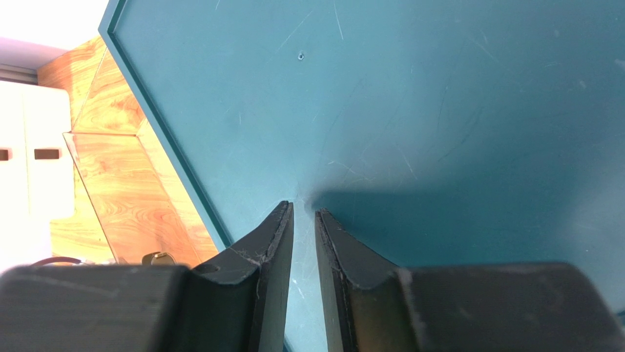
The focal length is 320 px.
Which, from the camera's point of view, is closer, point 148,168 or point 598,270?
point 598,270

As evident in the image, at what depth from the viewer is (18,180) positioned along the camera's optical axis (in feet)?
1.893

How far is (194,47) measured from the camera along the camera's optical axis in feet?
0.621

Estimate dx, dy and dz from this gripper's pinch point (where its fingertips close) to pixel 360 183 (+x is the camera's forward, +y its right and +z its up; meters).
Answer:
(-0.009, 0.024, 0.014)

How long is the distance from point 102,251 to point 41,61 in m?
0.429

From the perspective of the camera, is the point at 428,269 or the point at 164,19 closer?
the point at 428,269

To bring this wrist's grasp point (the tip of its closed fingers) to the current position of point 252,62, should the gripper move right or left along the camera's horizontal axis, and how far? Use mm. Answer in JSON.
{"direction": "left", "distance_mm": 29}

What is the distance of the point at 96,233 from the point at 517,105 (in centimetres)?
71.1

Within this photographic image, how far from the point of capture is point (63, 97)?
63.2 centimetres

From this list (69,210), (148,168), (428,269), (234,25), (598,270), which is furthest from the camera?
(69,210)

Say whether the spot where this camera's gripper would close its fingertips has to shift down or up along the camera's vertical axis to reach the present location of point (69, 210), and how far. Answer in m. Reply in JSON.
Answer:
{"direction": "down", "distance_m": 0.056}

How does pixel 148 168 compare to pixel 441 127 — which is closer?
pixel 441 127

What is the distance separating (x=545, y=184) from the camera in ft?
0.342

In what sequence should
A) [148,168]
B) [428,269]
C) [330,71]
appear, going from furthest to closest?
[148,168] > [330,71] > [428,269]

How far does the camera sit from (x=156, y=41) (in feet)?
0.685

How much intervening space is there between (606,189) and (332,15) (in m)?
0.119

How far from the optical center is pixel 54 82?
66.4 cm

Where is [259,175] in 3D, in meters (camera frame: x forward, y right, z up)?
(0.172, -0.027, 0.000)

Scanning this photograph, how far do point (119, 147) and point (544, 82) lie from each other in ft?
1.930

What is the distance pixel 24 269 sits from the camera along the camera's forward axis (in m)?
0.033

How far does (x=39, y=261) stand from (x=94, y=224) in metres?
0.246

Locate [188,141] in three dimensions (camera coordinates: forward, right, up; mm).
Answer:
(202, -77, 22)

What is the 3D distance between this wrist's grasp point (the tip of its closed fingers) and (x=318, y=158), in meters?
0.026

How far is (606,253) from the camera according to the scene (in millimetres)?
97

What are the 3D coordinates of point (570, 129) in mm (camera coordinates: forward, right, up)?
(99, 84, 14)

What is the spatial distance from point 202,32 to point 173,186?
0.326 m

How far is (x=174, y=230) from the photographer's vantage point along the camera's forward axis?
1.524 feet
